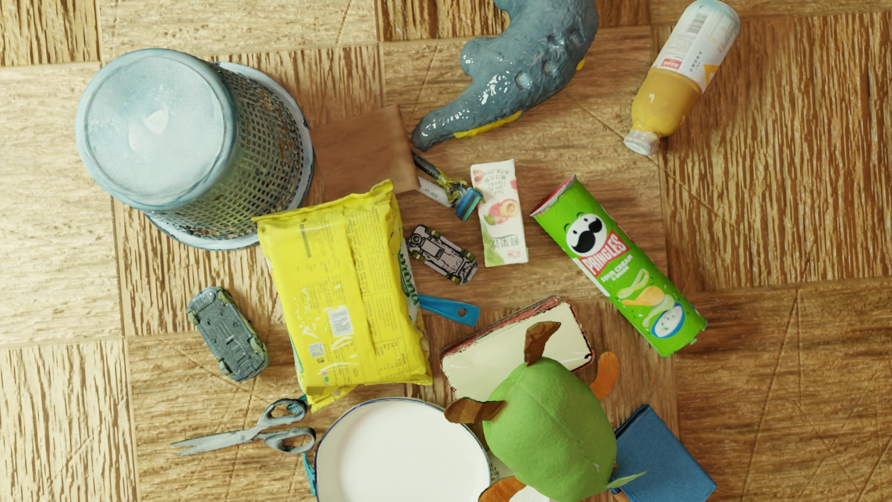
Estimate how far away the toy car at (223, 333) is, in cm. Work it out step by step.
Endpoints: (199, 291), (256, 376)
Physical size ~ 12.1 cm
Size in pixels = sqrt((256 - 199)**2 + (376 - 291)**2) = 102 px
Focal length ~ 640 px
Depth = focal length * physical size / size in pixels = 640 * 12.1 / 102 = 75.9 cm
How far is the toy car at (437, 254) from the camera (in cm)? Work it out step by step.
Endpoints: (410, 235), (474, 275)
Physical size ~ 9.0 cm
Size in pixels = sqrt((474 - 410)**2 + (275 - 235)**2) = 75 px
Depth = focal length * physical size / size in pixels = 640 * 9.0 / 75 = 76.8 cm
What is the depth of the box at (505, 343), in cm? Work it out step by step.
Endpoints: (446, 379), (581, 325)
Physical size ~ 17.0 cm
Size in pixels = sqrt((581 - 446)**2 + (379 - 325)**2) = 145 px
Depth = focal length * physical size / size in pixels = 640 * 17.0 / 145 = 75.0 cm
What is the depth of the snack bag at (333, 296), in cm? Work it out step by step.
Endpoints: (327, 201), (378, 384)
Physical size ~ 21.1 cm
Size in pixels = sqrt((378 - 327)**2 + (384 - 201)**2) = 190 px
Depth = focal length * physical size / size in pixels = 640 * 21.1 / 190 = 71.1 cm
